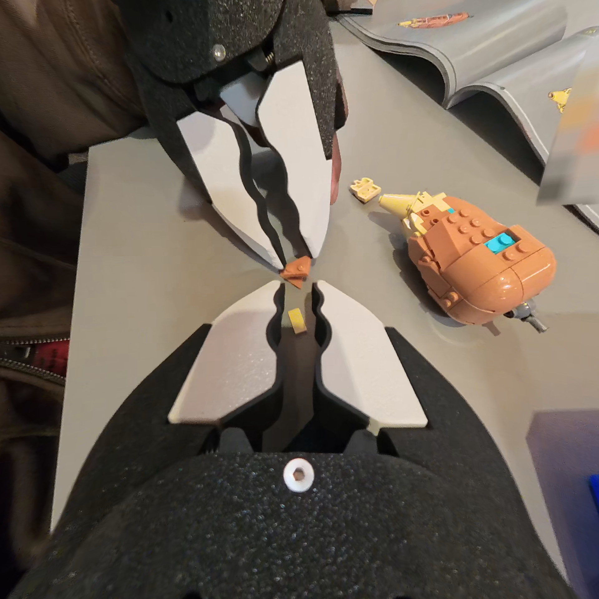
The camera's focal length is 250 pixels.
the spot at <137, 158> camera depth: 22.5 cm
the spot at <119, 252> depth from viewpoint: 19.2 cm
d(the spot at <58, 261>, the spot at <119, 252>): 7.4 cm
